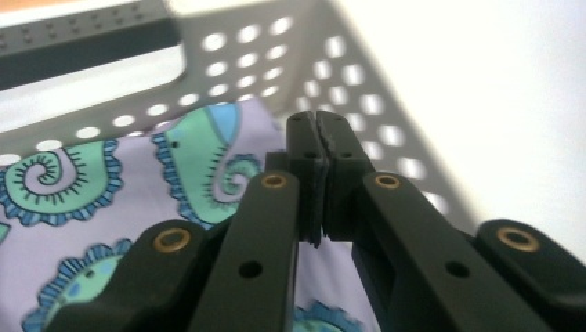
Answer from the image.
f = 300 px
Point (331,163) — depth?
[A] 89mm [B] 162mm [C] 49mm [D] 27mm
[A] 89mm
I'd like the distance from the camera to point (234,183).
[A] 233mm [B] 698mm [C] 403mm [D] 134mm
[D] 134mm
Say which is more distant from the camera: point (271,174) or point (147,208).
[A] point (147,208) [B] point (271,174)
[A] point (147,208)
Between point (253,115) and point (116,86), which is at greater depth?
[A] point (116,86) [B] point (253,115)
[A] point (116,86)
How far off is point (51,302) from whoever took this picture?
[A] 52mm [B] 105mm [C] 424mm [D] 211mm
[B] 105mm
Judging from the image, how far is point (147,208) from point (234,183)?
[A] 25mm [B] 37mm
[B] 37mm
